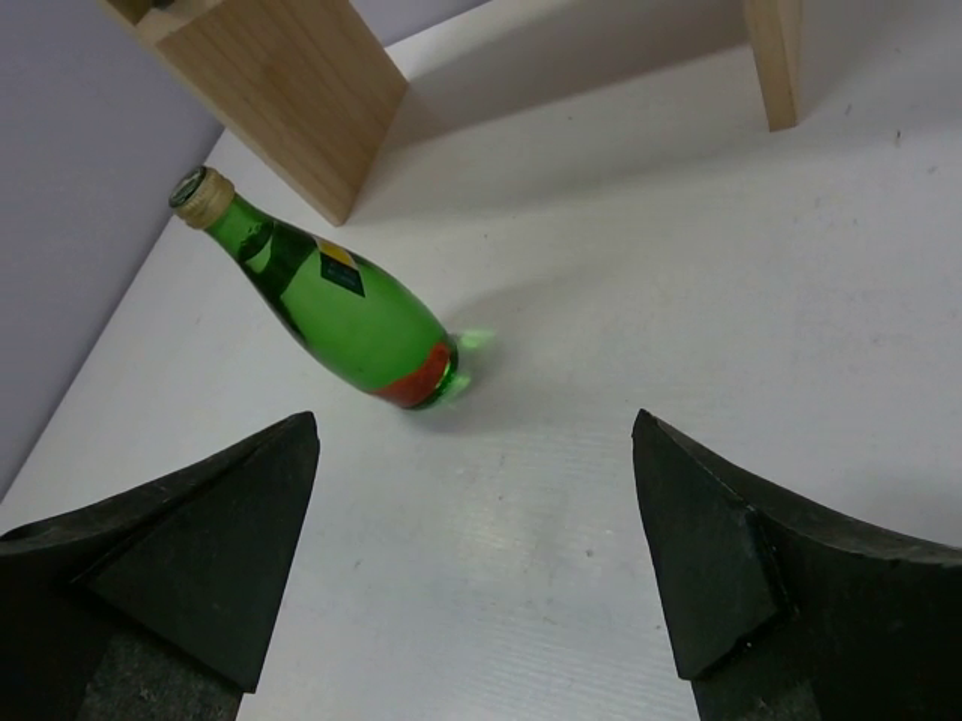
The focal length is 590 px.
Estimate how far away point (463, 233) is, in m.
0.456
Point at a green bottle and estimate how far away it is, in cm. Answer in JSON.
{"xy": [355, 319], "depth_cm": 32.1}
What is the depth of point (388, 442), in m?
0.389
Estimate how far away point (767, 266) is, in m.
0.310
